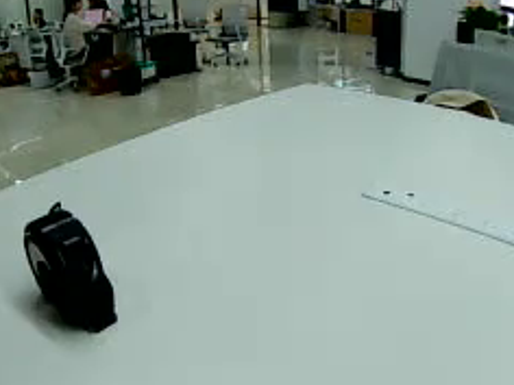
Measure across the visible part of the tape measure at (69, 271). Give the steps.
Real size ~ 10.7 cm
Edges: (42, 215), (98, 328)
Apparent size = sqrt((98 - 42)**2 + (328 - 215)**2) = 126 px
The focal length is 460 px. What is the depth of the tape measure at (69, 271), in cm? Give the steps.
Depth = focal length * real size / apparent size = 460 * 10.7 / 126 = 39.1 cm
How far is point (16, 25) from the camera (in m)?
5.516
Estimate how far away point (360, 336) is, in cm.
35.1
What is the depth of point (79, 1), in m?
5.110
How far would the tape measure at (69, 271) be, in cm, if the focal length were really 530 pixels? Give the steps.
Depth = focal length * real size / apparent size = 530 * 10.7 / 126 = 45.0 cm
